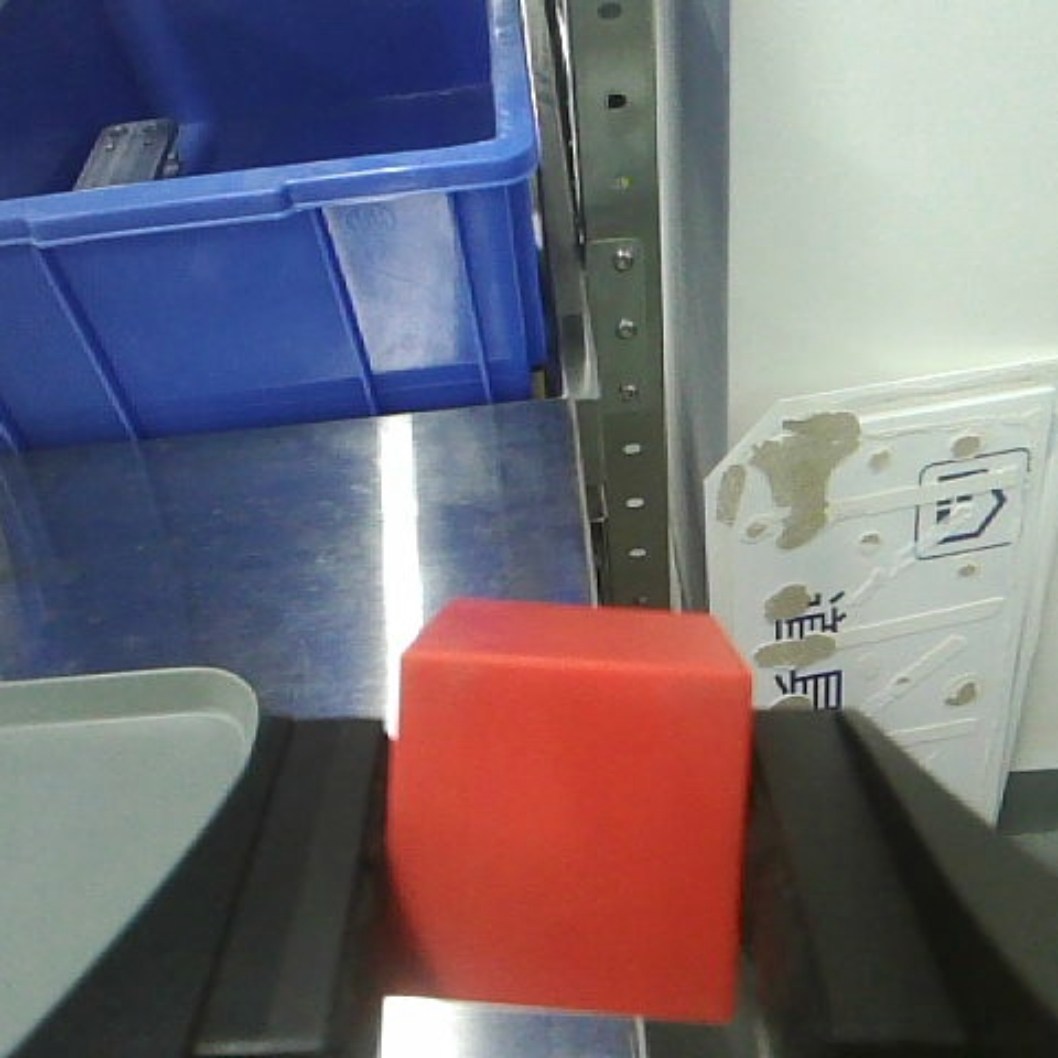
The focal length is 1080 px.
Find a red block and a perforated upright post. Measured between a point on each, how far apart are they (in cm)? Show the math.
Red block: pixel (574, 827), depth ≈ 9.7 cm
Perforated upright post: pixel (618, 289), depth ≈ 70.8 cm
Difference across the image ≈ 16.8 cm
Depth difference = 70.8 − 9.7 = 61.1 cm
Straight-line distance = √(difference across the image² + depth difference²) = √(16.8² + 61.1²) = 63.4 cm
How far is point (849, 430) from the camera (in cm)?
88.5
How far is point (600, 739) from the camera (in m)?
0.095
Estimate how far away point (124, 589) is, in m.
0.476
